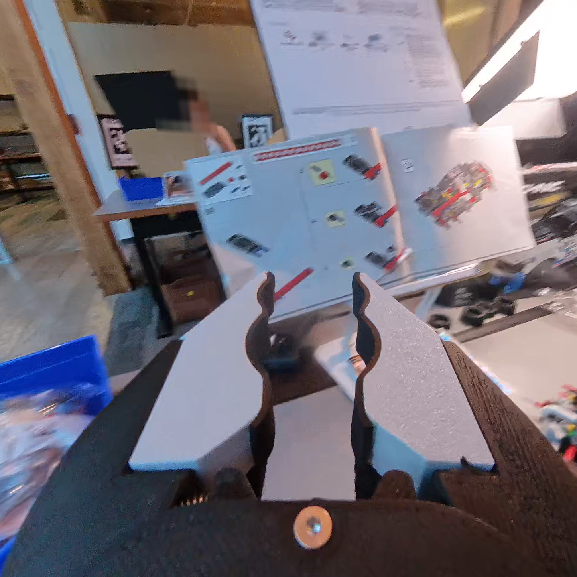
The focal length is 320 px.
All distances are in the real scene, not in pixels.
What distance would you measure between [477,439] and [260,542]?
0.047 meters

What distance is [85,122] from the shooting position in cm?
312.3

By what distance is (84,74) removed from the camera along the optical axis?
9.950 feet

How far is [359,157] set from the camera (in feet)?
1.265

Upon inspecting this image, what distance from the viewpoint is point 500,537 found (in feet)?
0.150

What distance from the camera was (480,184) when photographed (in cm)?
45.8

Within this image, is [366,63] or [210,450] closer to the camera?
[210,450]

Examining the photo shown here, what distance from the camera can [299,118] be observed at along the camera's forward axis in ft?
1.328

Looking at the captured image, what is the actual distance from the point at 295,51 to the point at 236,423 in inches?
18.73

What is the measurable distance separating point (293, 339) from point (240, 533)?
50.1 centimetres

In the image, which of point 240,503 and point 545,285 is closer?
point 240,503

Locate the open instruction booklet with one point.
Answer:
(351, 209)

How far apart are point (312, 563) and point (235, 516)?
0.014 metres

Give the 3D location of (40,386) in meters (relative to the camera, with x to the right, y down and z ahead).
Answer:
(-0.350, 0.142, 0.488)

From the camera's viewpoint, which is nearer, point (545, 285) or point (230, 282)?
point (230, 282)

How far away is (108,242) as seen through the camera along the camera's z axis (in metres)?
2.329

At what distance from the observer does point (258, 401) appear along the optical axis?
0.246 feet

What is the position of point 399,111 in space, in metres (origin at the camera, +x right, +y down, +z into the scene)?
(0.152, -0.237, 0.438)
